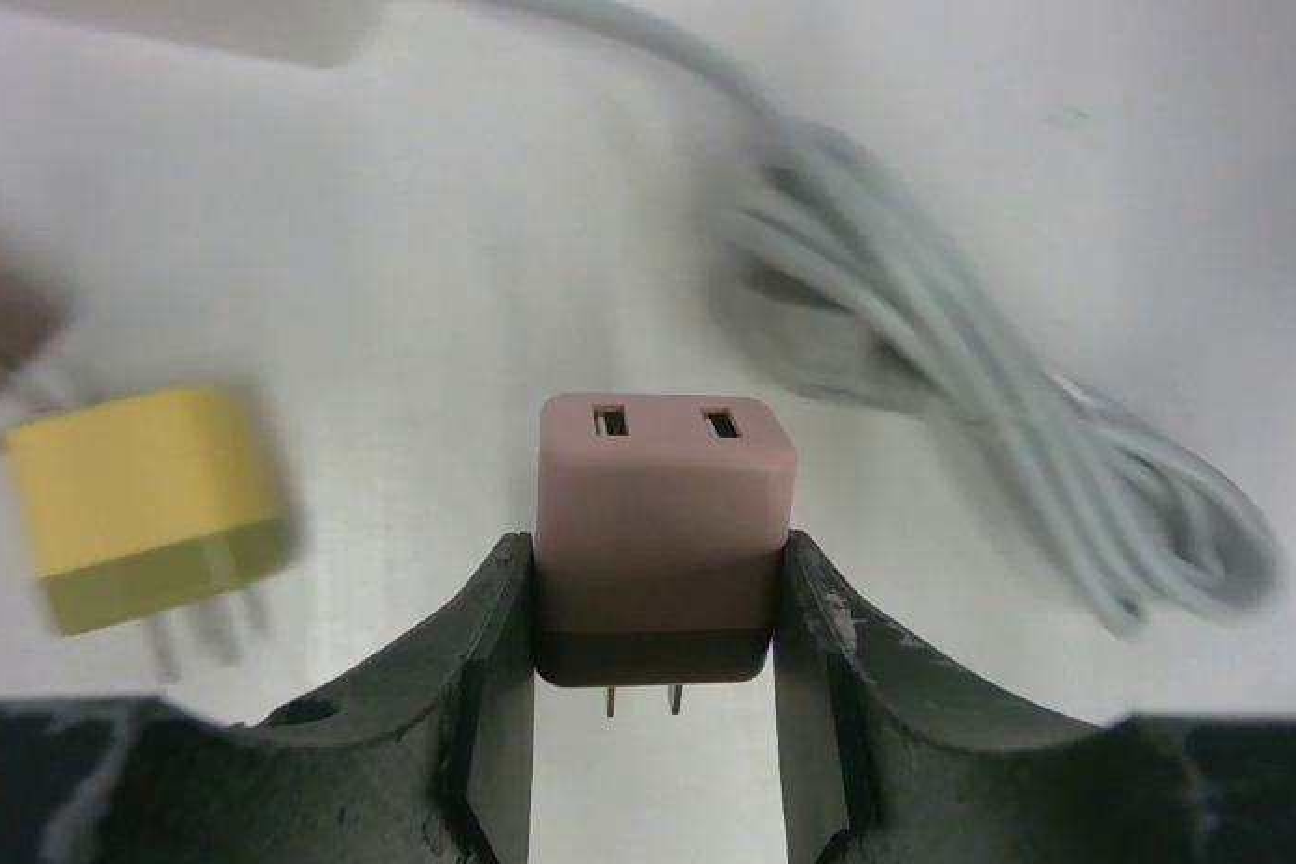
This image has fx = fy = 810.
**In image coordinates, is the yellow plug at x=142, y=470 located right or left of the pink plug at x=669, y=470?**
left

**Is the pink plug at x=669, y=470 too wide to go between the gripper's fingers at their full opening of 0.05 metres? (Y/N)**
N

